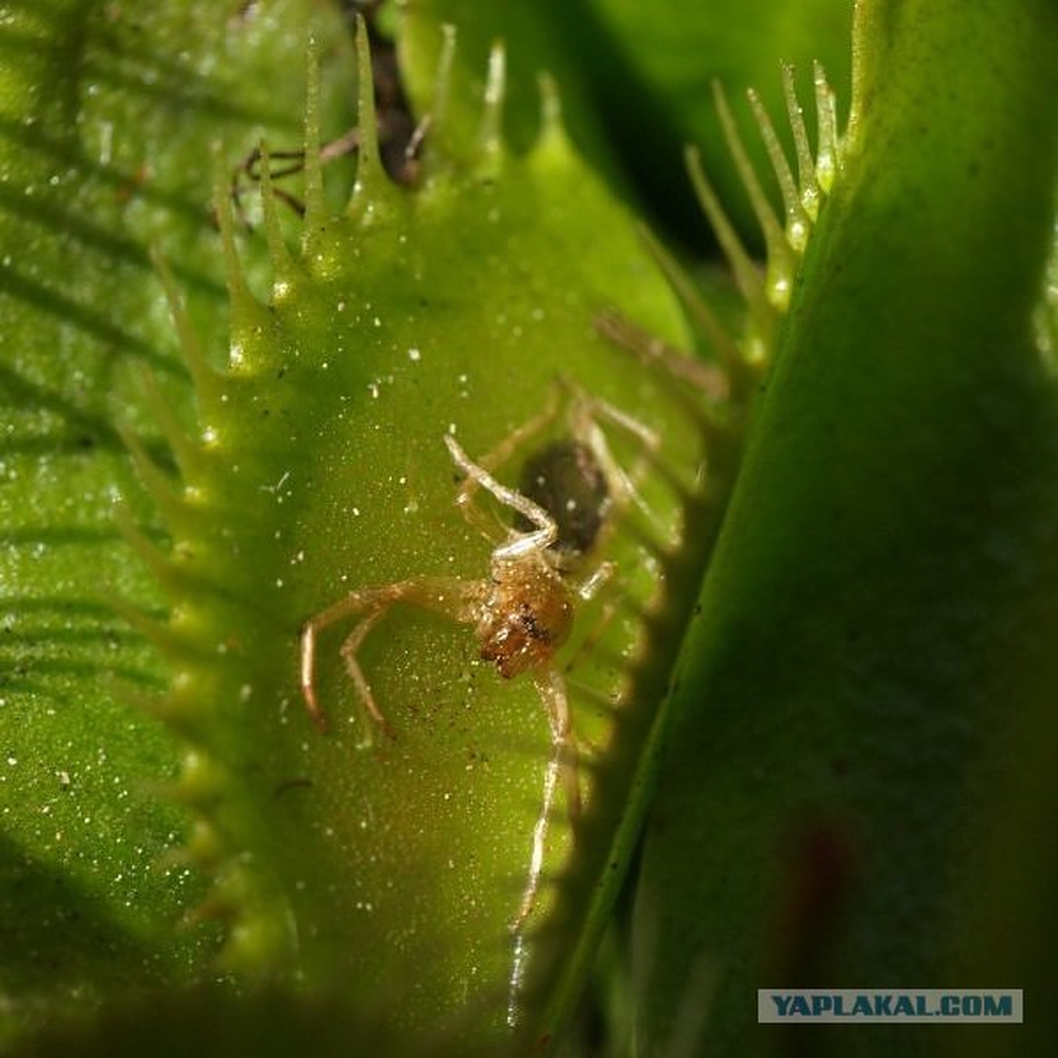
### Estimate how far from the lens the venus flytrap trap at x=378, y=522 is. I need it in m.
It's 0.048 m away.

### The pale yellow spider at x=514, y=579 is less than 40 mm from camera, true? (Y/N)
N

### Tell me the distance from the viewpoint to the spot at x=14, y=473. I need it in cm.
Around 5.0 cm.

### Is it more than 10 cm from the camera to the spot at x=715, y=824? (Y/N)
N

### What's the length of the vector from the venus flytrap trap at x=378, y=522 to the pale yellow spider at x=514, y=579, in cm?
Roughly 0.4 cm in a straight line.

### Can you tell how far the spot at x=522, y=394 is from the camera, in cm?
The depth is 5.2 cm.

